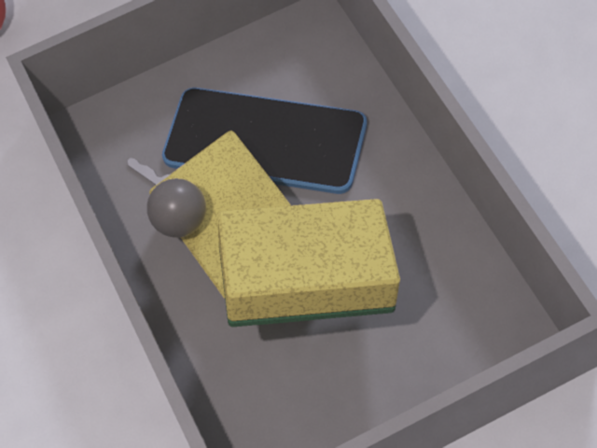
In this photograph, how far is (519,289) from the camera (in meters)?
0.836

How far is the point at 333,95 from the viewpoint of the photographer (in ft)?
3.040

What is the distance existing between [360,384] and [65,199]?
265 mm

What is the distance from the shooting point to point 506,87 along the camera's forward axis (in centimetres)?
91.9

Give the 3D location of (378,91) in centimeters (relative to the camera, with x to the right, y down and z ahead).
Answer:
(6.0, -10.0, 92.5)

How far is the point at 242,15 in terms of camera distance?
0.954 meters

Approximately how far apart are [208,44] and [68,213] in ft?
0.575

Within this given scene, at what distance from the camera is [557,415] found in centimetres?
79.4

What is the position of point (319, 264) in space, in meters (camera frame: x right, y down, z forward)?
(0.013, 0.025, 0.759)

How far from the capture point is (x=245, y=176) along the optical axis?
2.766ft

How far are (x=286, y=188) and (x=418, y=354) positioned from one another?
0.527ft

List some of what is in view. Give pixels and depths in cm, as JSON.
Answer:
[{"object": "phone", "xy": [272, 136], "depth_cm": 90.5}]

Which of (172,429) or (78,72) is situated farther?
(78,72)

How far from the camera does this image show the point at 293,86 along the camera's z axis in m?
0.934

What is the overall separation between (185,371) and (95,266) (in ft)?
0.357

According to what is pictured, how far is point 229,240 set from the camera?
769 mm

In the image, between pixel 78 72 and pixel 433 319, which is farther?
pixel 78 72

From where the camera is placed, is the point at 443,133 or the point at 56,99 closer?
the point at 443,133
